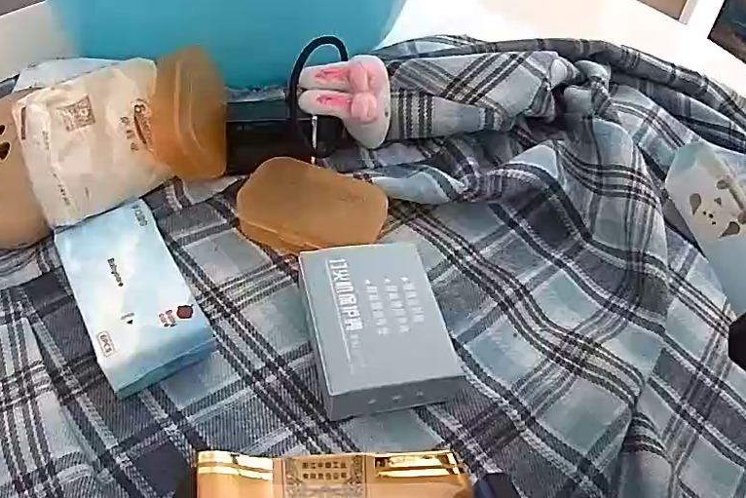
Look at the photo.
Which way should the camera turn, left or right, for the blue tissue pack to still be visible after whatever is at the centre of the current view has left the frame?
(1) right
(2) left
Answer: 2
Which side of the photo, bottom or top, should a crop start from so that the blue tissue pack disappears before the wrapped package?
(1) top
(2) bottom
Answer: 2
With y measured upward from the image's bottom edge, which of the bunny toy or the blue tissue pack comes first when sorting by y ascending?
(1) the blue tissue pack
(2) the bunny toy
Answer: 1
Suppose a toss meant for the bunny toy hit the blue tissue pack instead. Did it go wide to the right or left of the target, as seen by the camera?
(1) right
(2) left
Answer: 2
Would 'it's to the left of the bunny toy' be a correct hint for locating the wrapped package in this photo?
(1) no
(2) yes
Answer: 2
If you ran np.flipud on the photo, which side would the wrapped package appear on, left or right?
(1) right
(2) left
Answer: 2
